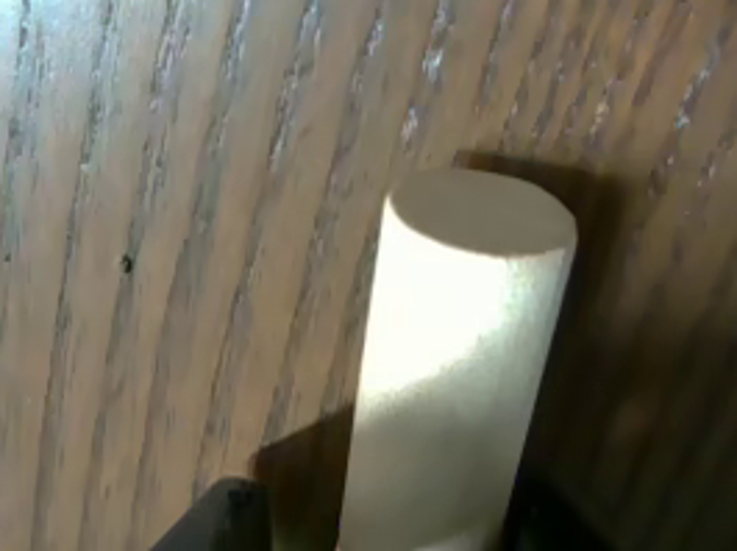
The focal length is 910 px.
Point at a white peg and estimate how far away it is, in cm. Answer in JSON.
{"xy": [446, 374], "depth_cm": 7.1}
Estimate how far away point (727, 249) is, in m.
0.081
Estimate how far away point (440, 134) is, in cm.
7.9
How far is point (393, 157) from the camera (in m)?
0.081
